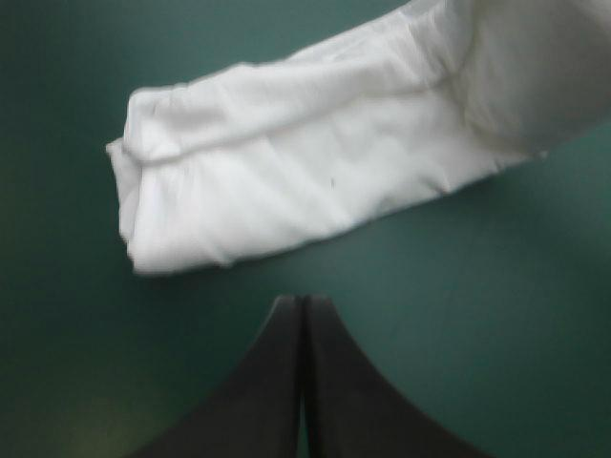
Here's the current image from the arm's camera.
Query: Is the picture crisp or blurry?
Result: Soft and blurry
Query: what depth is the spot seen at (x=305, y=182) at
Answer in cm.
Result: Approximately 30.9 centimetres.
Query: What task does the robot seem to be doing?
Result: Probably folding or handling cloth
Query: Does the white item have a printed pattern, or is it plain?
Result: It looks plain, with no clear printed pattern.
